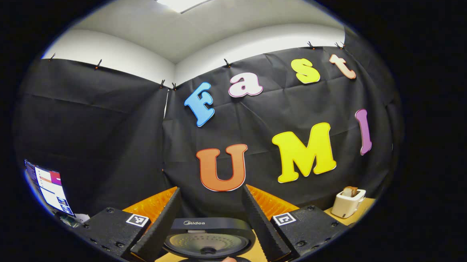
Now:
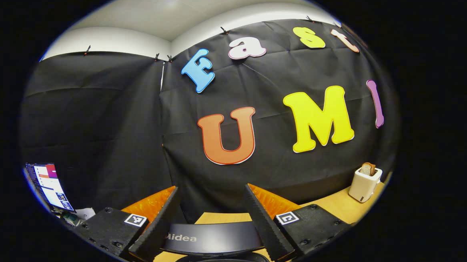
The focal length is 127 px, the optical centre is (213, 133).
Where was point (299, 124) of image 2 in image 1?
[284, 159]
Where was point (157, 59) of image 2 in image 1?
[162, 86]
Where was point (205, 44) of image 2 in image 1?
[208, 77]
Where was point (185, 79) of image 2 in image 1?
[187, 111]
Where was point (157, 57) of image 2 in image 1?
[162, 83]
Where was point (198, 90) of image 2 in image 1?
[199, 124]
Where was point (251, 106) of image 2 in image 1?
[244, 143]
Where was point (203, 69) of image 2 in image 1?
[204, 104]
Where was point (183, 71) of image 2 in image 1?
[186, 103]
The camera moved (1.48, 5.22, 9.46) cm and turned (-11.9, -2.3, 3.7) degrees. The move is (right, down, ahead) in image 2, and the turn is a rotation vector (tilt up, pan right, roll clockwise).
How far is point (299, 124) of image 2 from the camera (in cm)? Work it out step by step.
Match in image 1: (284, 159)
Lens distortion: too large to triangulate
Estimated depth ≈ 44.8 cm
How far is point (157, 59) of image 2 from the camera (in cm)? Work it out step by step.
Match in image 1: (162, 86)
Lens distortion: too large to triangulate
Estimated depth ≈ 81.2 cm
